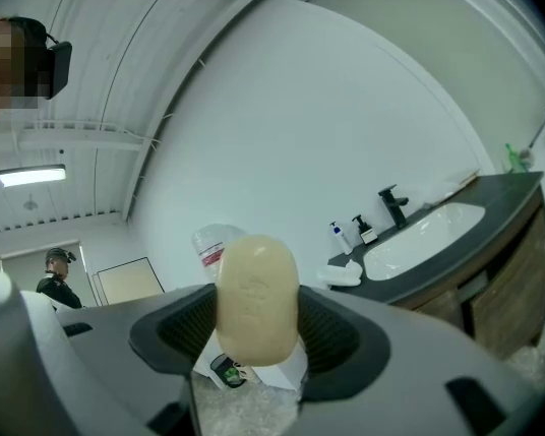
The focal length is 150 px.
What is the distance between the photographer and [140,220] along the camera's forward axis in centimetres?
194.6

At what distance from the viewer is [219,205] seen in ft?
3.62

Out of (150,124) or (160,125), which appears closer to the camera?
(150,124)

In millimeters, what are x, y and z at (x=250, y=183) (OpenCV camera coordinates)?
(-138, -221, 953)

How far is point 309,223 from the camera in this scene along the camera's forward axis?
2.726 feet

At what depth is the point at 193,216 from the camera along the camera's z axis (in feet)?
4.16

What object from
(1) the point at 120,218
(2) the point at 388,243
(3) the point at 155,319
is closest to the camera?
(3) the point at 155,319

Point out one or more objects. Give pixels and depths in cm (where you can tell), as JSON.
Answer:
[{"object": "soap", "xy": [257, 298], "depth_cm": 8.7}, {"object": "dark vanity counter", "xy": [468, 245]}, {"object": "black faucet", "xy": [391, 204], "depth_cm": 57.9}, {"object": "white basin", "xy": [424, 237]}]

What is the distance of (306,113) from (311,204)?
49.9cm

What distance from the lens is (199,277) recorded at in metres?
1.39

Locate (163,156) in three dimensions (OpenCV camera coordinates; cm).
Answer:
(-121.5, -70.1, 138.8)

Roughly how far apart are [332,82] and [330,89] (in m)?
0.05

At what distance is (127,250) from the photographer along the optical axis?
6.306 feet

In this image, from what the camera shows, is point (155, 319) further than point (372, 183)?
No

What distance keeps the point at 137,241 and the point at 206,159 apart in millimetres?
2318

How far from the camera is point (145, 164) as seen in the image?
1624mm

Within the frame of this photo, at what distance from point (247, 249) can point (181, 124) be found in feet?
5.46

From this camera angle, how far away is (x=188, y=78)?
1.07 meters
